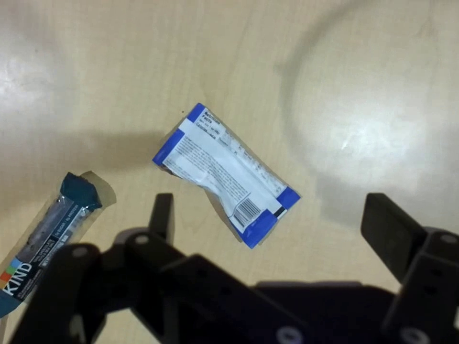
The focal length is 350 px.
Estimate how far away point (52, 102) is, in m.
0.340
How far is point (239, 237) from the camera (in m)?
0.365
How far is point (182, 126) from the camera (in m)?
0.339
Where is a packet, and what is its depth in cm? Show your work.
Position in the image: (226, 174)
Edge pixels: (173, 129), (276, 222)
Apparent size = √((276 − 173)² + (222 − 129)²) = 139 px
True size ≈ 13.8 cm
Depth = focal length × true size / apparent size = 350 × 13.8 / 139 = 34.7 cm
